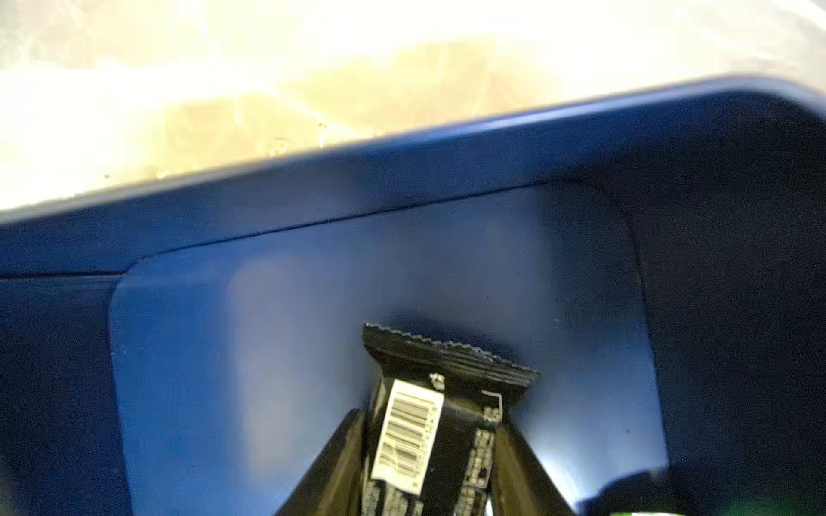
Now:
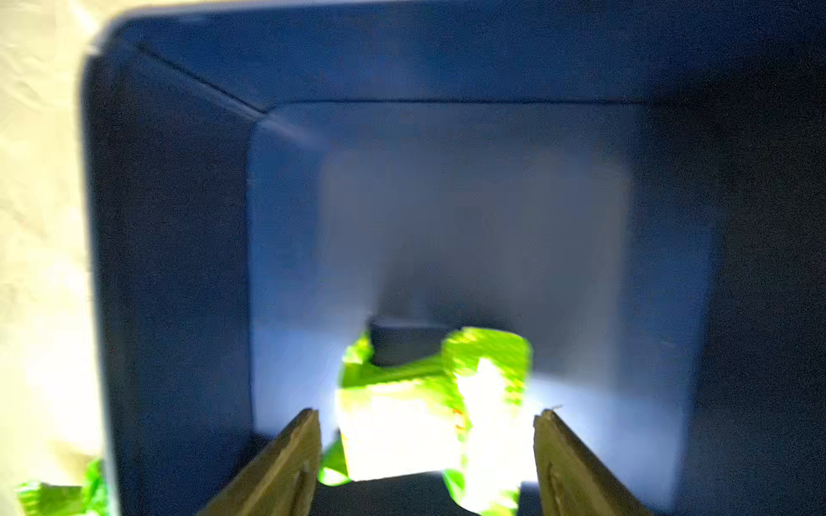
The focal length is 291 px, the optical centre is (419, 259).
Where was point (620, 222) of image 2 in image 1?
[555, 302]
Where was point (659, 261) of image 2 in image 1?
[610, 334]
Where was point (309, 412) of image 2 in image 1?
moved
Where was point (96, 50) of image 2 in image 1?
out of view
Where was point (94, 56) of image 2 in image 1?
out of view
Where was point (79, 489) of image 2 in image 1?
out of view
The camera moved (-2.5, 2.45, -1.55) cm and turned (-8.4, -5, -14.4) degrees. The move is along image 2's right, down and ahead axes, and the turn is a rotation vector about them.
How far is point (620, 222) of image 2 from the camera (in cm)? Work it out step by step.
In image 1: (555, 302)
Lens distortion: small
Without the rotation = (555, 302) rotated by (8.4, 5, 14.4) degrees = (574, 297)
Disparity in y = 297 - 222 = 75 px
Pixels from centre = 297 - 259 = 38 px
Depth = (focal length × move down - pixels from centre × move ahead) / disparity = (291 × 2.45 - 38 × (-1.55)) / 75 = (712.95 - (-58.9)) / 75 = 771.85 / 75 = 10.3 cm
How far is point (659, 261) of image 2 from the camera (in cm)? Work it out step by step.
In image 1: (610, 334)
Lens distortion: small
Without the rotation = (610, 334) rotated by (8.4, 5, 14.4) degrees = (619, 342)
Disparity in y = 342 - 261 = 81 px
Pixels from centre = 342 - 259 = 83 px
Depth = (focal length × move down - pixels from centre × move ahead) / disparity = (291 × 2.45 - 83 × (-1.55)) / 81 = (712.95 - (-128.65)) / 81 = 841.6 / 81 = 10.4 cm
